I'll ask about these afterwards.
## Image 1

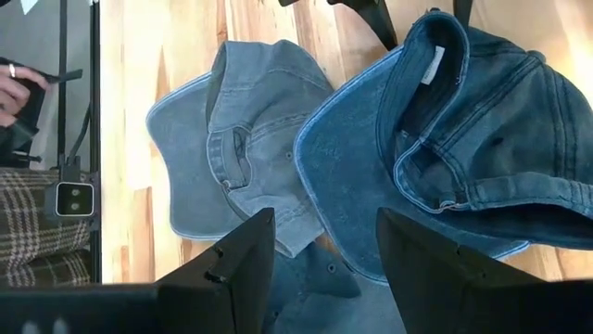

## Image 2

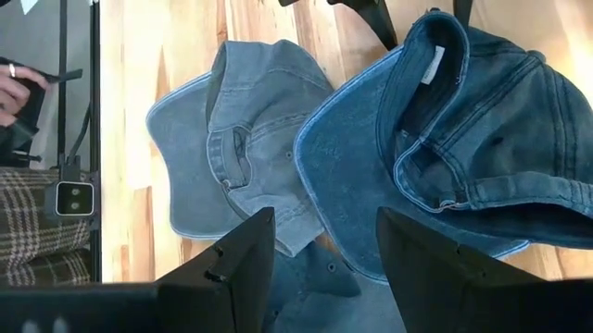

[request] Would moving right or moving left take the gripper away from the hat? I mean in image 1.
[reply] left
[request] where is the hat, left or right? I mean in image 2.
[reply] right
